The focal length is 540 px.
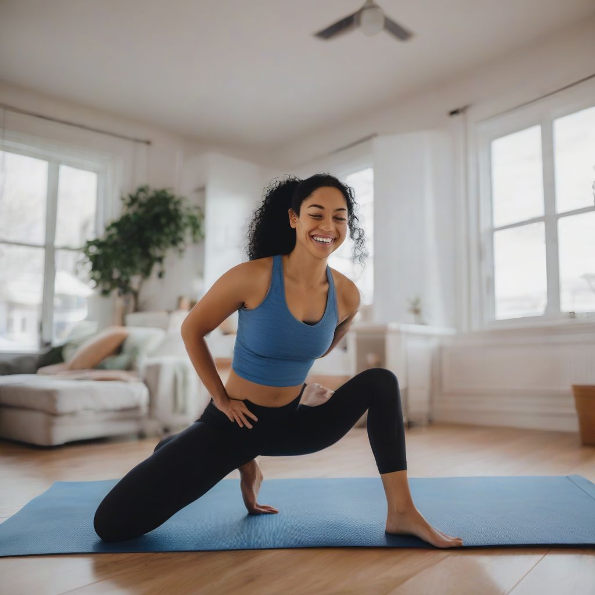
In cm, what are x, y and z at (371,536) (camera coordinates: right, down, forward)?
(19, 60, 136)

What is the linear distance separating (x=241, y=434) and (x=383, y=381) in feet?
1.29

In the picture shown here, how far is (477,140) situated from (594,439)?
251 centimetres

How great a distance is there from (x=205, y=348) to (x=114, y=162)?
437 centimetres

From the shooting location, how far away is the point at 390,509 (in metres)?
1.36

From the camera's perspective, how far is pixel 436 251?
4441mm

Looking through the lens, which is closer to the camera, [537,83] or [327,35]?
[327,35]

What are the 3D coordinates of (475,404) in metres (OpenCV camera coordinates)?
(1.34, 0.81, 4.07)

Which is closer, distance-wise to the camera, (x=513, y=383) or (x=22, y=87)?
(x=513, y=383)

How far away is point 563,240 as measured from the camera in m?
3.83

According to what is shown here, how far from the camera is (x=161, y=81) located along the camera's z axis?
463 centimetres

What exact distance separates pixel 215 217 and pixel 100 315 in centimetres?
146

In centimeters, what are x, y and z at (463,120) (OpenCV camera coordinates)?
(136, -145, 444)

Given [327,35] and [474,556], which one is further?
[327,35]

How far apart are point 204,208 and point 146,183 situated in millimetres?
622

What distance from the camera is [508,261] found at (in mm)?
4152

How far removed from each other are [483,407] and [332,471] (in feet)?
7.05

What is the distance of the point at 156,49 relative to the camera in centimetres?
415

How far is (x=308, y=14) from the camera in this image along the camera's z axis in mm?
3713

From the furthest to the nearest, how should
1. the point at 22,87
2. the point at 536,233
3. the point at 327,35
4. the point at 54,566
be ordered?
1. the point at 22,87
2. the point at 536,233
3. the point at 327,35
4. the point at 54,566

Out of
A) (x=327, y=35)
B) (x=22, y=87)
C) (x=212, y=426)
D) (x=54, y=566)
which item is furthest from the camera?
(x=22, y=87)

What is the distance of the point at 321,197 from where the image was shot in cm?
142

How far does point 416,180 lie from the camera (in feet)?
14.5
